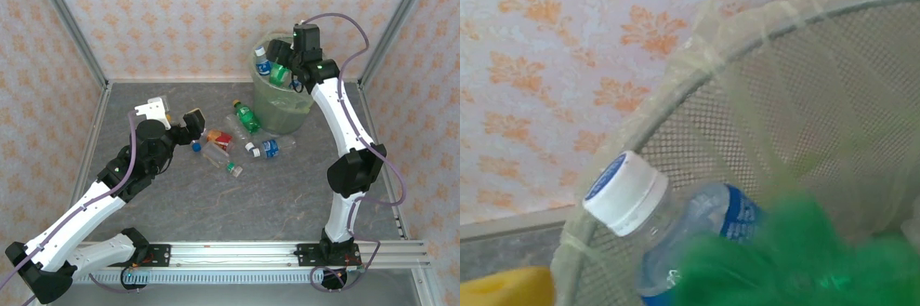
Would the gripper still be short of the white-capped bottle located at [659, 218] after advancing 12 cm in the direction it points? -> nope
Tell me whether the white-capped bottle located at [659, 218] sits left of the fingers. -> yep
